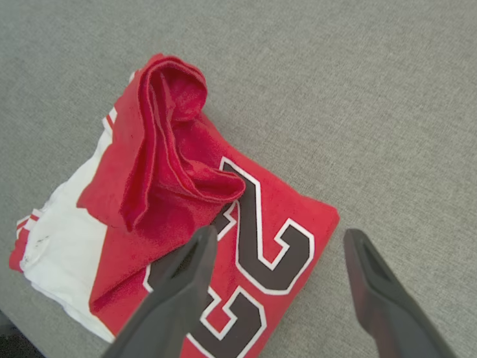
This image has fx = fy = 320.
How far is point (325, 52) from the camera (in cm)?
25.1
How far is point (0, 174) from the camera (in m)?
0.274
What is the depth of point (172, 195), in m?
0.181
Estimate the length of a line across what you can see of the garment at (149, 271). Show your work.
Actual size ≈ 15.2 cm
Endpoints: (96, 333), (248, 159)
Size in the image = √((248 - 96)² + (333 - 159)²) = 231 px
